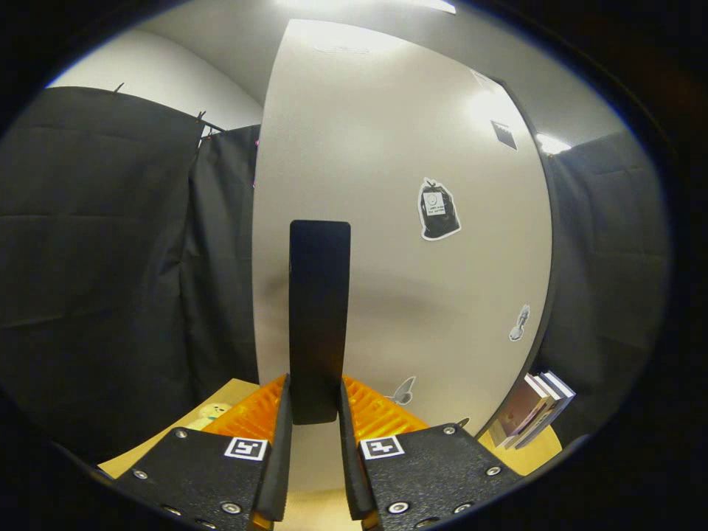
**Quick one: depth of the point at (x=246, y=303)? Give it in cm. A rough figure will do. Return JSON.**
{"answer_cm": 97}

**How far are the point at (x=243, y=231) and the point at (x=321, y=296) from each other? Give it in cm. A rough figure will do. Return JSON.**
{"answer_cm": 106}

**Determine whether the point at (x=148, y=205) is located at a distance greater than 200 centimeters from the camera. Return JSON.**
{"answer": false}

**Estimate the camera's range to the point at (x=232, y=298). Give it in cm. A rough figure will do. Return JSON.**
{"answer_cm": 97}

